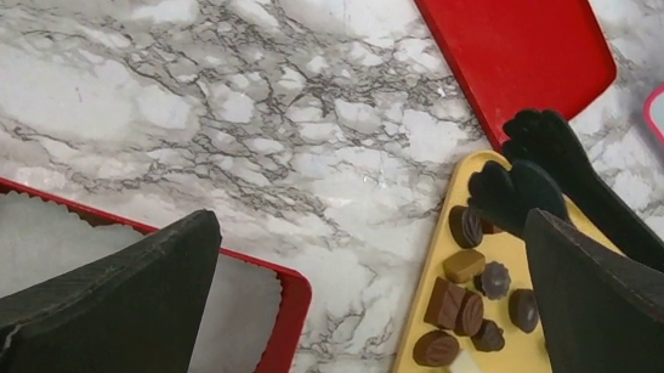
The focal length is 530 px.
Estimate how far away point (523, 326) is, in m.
0.437
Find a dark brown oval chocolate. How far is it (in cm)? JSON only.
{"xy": [467, 230], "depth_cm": 41.5}
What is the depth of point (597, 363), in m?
0.097
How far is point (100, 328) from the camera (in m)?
0.087
